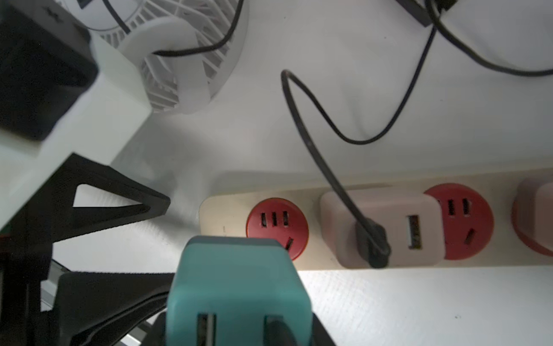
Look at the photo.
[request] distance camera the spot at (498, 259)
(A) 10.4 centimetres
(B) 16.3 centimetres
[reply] B
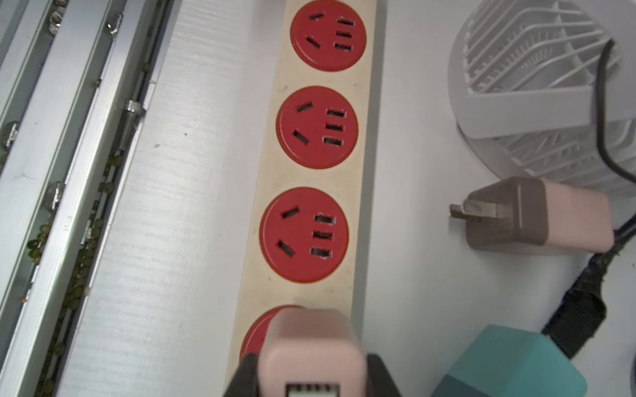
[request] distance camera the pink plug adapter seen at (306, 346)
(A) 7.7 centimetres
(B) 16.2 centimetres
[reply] A
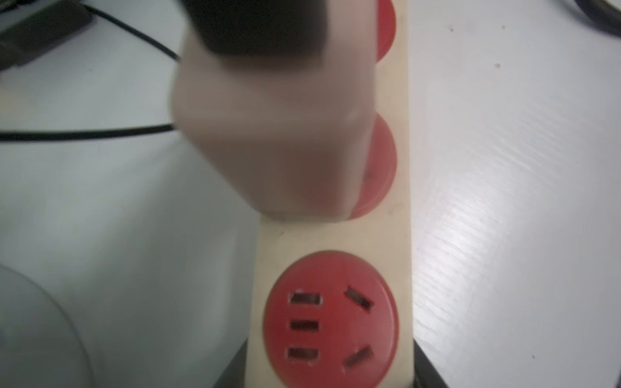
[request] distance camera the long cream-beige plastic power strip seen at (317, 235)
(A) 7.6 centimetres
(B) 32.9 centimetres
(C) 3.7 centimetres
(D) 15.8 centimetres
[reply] A
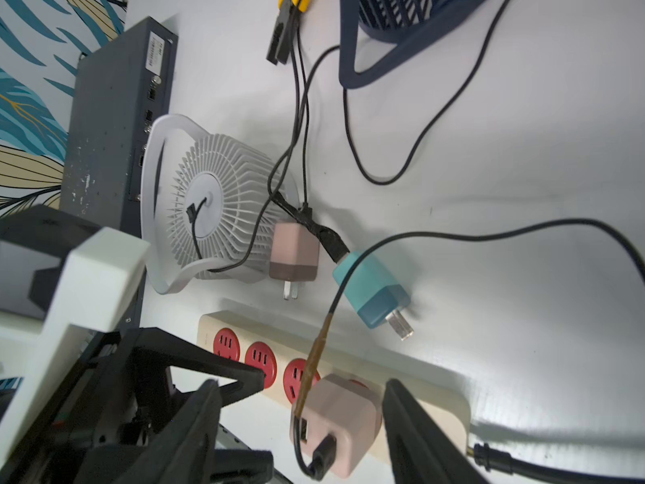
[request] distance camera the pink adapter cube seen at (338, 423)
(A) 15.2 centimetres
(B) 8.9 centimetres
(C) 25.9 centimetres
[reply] A
